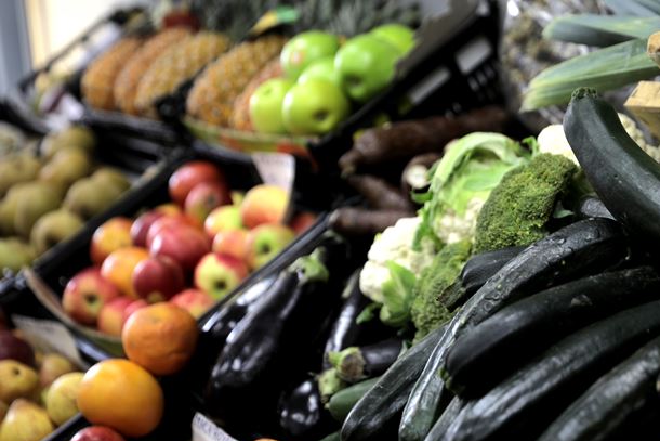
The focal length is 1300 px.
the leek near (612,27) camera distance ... 1.2 m
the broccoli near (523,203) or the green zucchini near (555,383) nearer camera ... the green zucchini
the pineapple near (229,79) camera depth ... 1.9 m
